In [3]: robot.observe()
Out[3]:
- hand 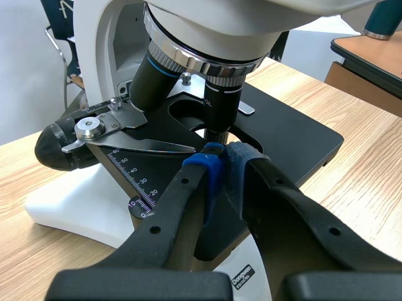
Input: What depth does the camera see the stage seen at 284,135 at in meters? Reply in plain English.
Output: It's 0.175 metres away.
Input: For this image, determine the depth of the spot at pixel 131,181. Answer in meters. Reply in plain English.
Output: It's about 0.138 metres away.
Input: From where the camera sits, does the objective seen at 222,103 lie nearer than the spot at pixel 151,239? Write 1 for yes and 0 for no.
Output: 0
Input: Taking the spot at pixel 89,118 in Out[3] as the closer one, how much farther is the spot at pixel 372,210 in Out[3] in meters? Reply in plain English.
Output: Estimated 0.195 metres.
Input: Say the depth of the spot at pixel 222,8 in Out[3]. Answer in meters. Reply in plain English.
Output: 0.088 metres from the camera.
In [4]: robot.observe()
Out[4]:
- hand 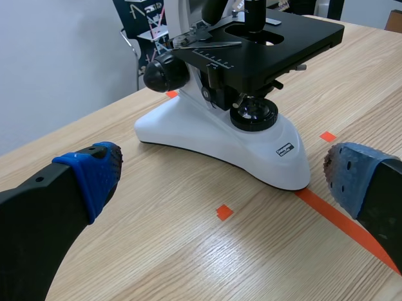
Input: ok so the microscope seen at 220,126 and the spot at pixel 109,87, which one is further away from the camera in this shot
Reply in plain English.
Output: The spot at pixel 109,87 is deeper.
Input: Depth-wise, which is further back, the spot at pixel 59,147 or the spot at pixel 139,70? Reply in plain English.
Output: The spot at pixel 139,70 is the farther one.
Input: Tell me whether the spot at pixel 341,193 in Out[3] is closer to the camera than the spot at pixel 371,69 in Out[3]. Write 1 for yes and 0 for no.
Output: 1
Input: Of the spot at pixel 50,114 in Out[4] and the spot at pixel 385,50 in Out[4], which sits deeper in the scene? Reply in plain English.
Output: The spot at pixel 50,114 in Out[4] is further.
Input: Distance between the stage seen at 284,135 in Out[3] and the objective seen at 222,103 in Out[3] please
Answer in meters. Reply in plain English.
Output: Best guess: 0.056 metres.
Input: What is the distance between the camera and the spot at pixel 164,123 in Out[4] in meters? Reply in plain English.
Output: The camera is 0.411 metres from the spot at pixel 164,123 in Out[4].
